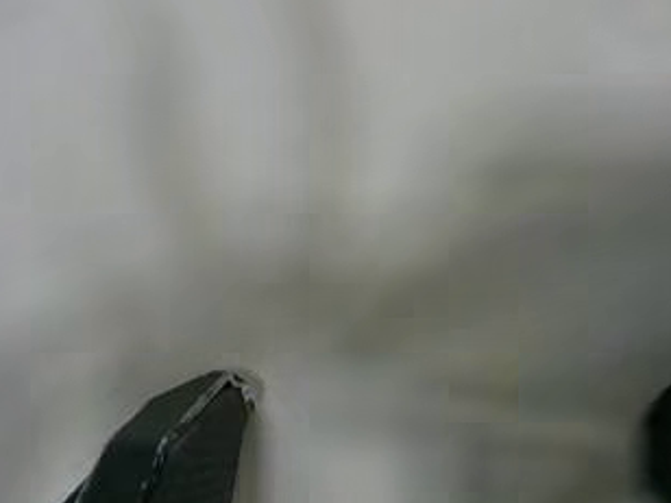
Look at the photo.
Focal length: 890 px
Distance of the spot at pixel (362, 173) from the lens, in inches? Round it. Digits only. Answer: 4
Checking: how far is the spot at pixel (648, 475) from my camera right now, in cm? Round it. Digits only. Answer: 10
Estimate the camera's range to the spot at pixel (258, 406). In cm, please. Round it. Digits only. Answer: 11
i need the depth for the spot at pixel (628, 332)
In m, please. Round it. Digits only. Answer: 0.10
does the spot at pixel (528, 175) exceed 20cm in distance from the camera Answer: no
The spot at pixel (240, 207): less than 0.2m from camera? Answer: yes
